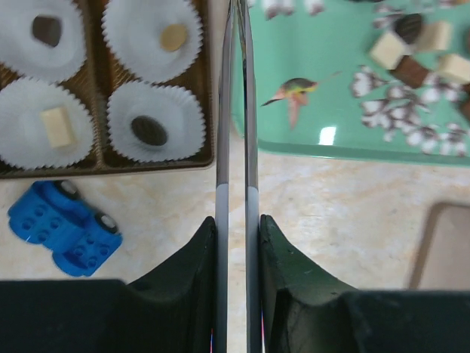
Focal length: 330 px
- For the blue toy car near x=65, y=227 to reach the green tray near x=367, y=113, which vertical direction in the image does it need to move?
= up
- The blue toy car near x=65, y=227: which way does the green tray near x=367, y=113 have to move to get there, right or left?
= left
